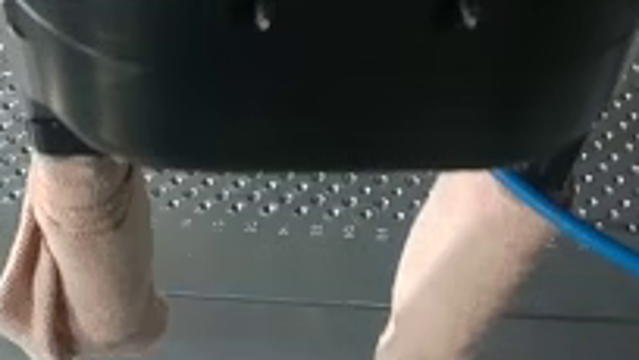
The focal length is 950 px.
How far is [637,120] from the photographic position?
0.669 m

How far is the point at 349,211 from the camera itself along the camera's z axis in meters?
0.592

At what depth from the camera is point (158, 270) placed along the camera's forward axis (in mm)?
547

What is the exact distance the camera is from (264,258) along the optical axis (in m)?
0.561

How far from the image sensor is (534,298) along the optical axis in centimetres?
55.8

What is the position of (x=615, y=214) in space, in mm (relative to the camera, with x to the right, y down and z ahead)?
(181, 22, 608)

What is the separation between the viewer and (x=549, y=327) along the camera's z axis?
54.4 centimetres

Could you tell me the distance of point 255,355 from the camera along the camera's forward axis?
51.3 cm

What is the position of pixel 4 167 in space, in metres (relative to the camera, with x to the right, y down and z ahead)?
(-0.201, -0.009, 0.596)

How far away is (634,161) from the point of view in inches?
25.24

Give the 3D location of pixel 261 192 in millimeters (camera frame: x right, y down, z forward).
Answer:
(-36, 8, 597)

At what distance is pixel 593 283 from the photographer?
568mm
